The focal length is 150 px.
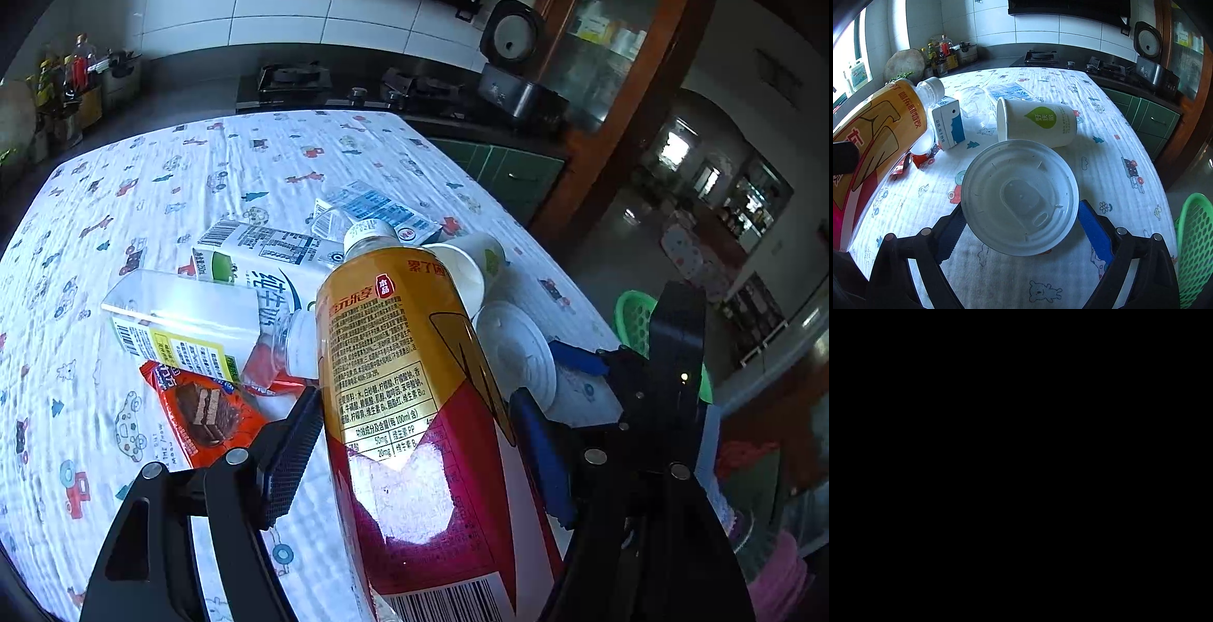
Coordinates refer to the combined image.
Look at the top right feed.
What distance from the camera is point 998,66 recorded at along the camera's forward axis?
2.128 feet

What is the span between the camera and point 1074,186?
119 mm

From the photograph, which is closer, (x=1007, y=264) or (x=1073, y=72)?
(x=1007, y=264)

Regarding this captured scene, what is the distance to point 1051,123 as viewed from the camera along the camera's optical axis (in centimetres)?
14.1

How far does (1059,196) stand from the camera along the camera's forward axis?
0.119 meters

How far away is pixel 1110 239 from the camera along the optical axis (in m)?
0.061

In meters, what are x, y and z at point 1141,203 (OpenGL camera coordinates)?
(0.138, -0.048, -0.123)

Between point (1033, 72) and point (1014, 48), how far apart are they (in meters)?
0.684

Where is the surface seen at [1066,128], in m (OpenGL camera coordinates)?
(0.047, 0.035, -0.150)

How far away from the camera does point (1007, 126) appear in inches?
4.87

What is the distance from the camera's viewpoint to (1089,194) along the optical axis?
140mm

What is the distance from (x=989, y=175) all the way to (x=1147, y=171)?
0.208 m

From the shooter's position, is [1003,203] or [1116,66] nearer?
[1003,203]

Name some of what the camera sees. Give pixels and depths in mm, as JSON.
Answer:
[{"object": "table", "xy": [1106, 166], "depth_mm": 163}, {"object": "white plastic lid", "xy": [1021, 190], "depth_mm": 120}]

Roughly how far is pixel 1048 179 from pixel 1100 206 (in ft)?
0.211

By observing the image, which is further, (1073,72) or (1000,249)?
(1073,72)

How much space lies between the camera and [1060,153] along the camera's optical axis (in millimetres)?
181

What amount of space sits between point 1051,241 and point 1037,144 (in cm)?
8.0
